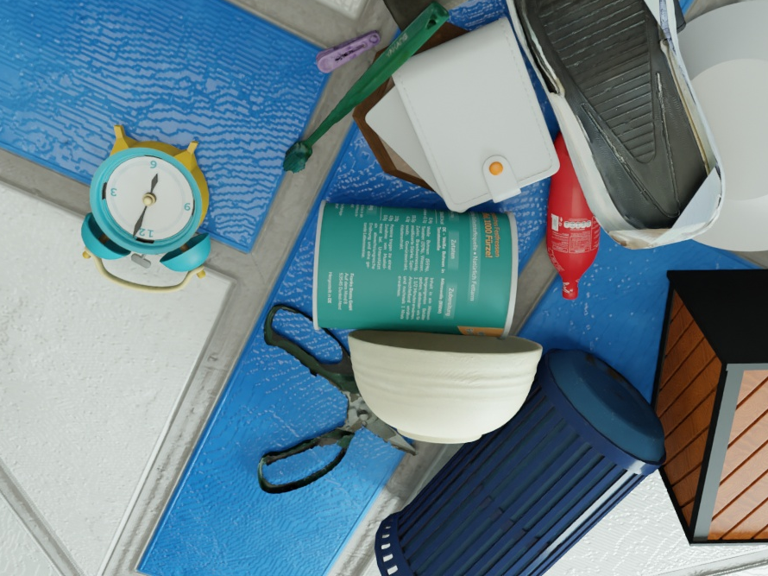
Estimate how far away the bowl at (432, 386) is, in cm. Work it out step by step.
Endpoints: (347, 346), (541, 357)
True size ≈ 15.1 cm
Size in the image = √((541 - 347)² + (357 - 346)²) = 194 px
Focal length ≈ 790 px
Distance from the camera = focal length × true size / size in the image = 790 × 15.1 / 194 = 61.5 cm
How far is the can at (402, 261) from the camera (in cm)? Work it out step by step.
Endpoints: (314, 264), (517, 274)
True size ≈ 15.6 cm
Size in the image = √((517 - 314)² + (274 - 264)²) = 203 px
Distance from the camera = focal length × true size / size in the image = 790 × 15.6 / 203 = 60.7 cm
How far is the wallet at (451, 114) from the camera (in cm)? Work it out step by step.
Endpoints: (370, 128), (525, 63)
True size ≈ 11.9 cm
Size in the image = √((525 - 370)² + (128 - 63)²) = 168 px
Distance from the camera = focal length × true size / size in the image = 790 × 11.9 / 168 = 56.0 cm
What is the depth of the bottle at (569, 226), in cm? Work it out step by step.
Endpoints: (563, 138), (563, 297)
True size ≈ 12.4 cm
Size in the image = 297 - 138 = 159 px
Distance from the camera = focal length × true size / size in the image = 790 × 12.4 / 159 = 61.6 cm
